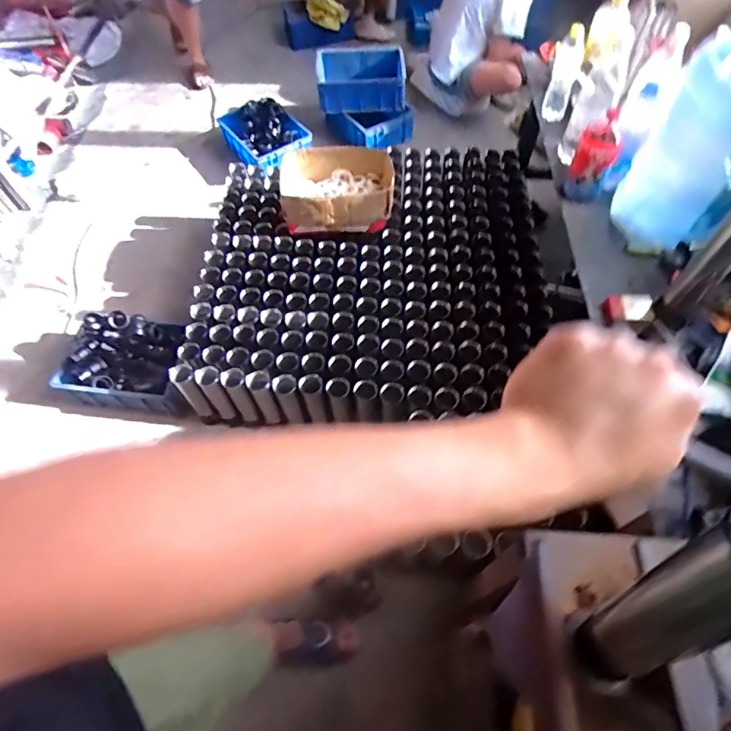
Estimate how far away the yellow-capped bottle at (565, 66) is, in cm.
134.3
